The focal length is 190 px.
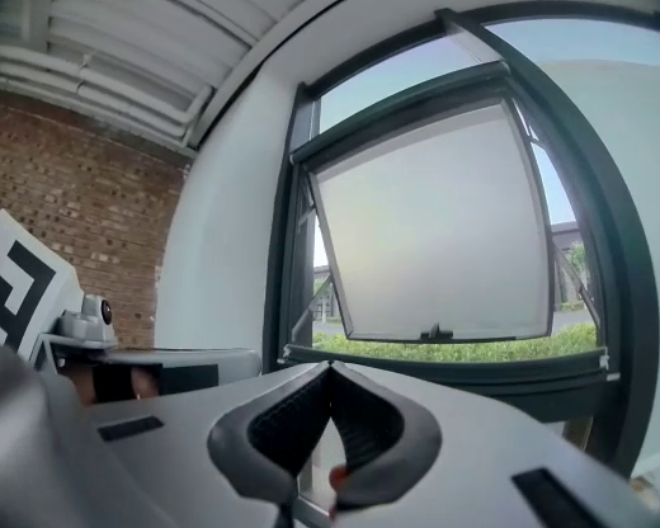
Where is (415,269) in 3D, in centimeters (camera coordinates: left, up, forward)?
(-31.0, -2.0, 65.9)

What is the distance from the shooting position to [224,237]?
55.7 cm

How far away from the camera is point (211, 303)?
49.7cm

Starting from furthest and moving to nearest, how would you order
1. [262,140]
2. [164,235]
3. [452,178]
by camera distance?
1. [164,235]
2. [262,140]
3. [452,178]

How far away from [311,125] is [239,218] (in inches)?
27.98

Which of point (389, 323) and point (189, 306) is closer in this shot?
point (189, 306)

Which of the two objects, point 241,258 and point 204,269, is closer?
point 204,269

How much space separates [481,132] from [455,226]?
0.330 m

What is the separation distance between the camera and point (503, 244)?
47.9cm

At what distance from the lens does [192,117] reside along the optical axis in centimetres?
102.3

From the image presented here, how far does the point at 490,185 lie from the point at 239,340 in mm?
929

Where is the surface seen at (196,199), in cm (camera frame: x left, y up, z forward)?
(50.6, 24.3, 62.5)

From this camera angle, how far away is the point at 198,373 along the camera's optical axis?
7.9cm

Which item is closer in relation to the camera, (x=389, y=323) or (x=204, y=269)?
(x=204, y=269)

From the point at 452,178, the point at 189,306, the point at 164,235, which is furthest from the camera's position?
the point at 164,235

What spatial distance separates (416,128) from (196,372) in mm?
803

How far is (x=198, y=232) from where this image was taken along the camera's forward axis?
497 millimetres

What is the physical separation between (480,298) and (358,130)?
28.15 inches

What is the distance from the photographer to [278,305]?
0.633m

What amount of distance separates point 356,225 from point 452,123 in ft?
1.687

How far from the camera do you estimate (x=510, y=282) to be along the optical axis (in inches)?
18.73

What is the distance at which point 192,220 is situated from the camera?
58.0 centimetres

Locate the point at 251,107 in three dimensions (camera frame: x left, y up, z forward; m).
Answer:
(0.345, 0.688, 0.676)
